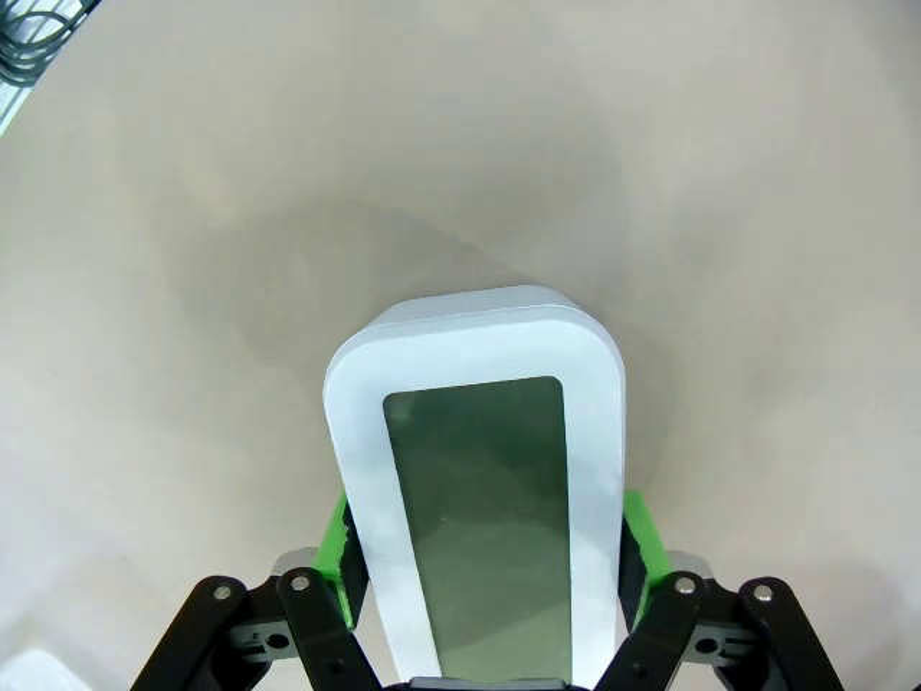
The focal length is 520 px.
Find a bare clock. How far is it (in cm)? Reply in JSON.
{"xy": [475, 488], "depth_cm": 10.9}
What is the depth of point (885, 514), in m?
0.14
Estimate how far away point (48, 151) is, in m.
0.13
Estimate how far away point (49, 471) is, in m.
0.16
